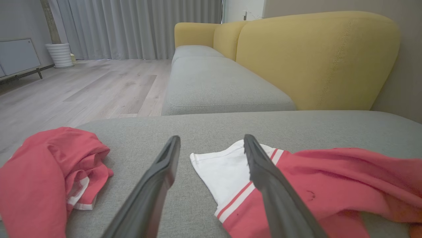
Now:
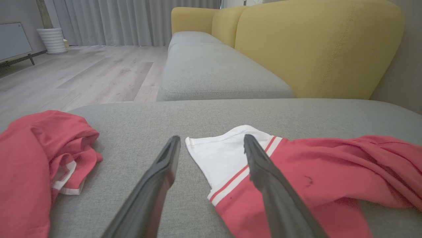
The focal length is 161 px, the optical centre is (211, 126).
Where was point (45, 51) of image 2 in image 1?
[53, 65]
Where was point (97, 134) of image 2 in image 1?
[108, 150]
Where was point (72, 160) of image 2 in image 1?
[86, 176]
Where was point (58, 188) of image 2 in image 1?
[73, 204]
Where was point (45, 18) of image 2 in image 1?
[53, 34]
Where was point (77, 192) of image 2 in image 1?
[90, 207]
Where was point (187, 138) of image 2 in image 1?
[192, 154]
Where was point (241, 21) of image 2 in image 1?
[242, 35]
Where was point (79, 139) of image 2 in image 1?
[92, 156]
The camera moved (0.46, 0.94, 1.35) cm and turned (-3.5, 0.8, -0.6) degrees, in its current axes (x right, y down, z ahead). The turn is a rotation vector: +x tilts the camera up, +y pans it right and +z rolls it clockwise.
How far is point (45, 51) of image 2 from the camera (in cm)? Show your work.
Same point in image 1: (53, 65)
Lens distortion: too large to triangulate
Estimated depth ≈ 242.3 cm
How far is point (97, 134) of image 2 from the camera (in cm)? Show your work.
Same point in image 1: (108, 150)
Lens distortion: small
Without the rotation = (108, 150) rotated by (3.5, -0.8, 0.6) degrees = (105, 139)
Disparity in x = 105 − 97 = 8 px, too small to triangulate
Estimated depth ≈ 25.6 cm
